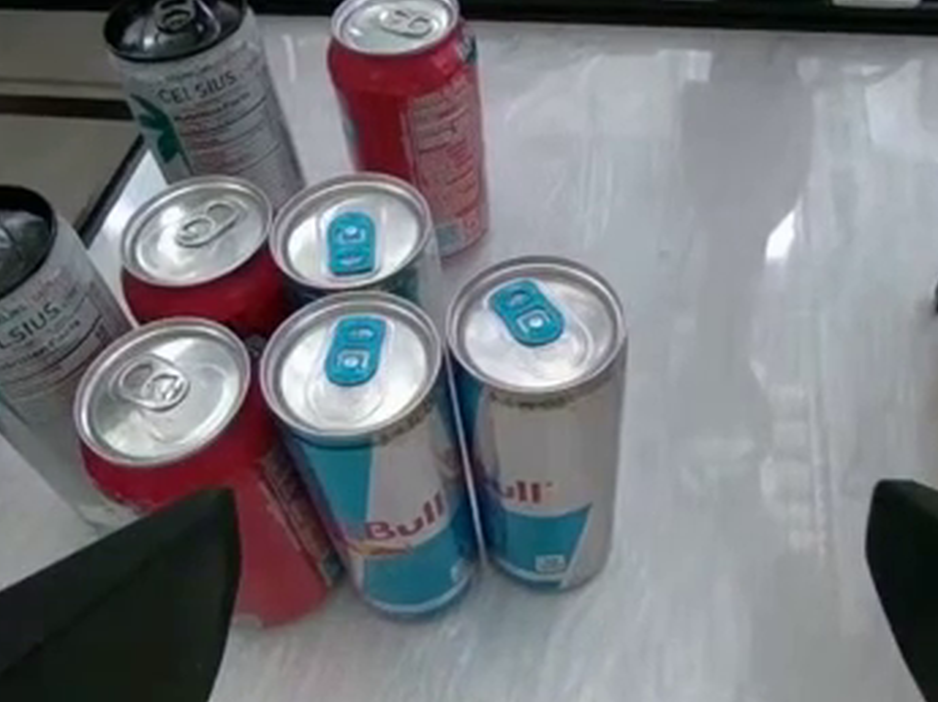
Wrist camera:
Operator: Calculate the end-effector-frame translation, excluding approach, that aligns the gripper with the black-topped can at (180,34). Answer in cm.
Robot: left by 11.6 centimetres, up by 6.5 centimetres
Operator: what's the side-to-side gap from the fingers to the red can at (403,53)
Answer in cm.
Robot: left by 3.8 centimetres
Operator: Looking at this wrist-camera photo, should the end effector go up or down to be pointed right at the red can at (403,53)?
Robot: up
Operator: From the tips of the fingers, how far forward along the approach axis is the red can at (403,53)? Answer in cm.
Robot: 28.3 centimetres
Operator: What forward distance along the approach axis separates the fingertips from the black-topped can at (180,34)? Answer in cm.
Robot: 24.8 centimetres
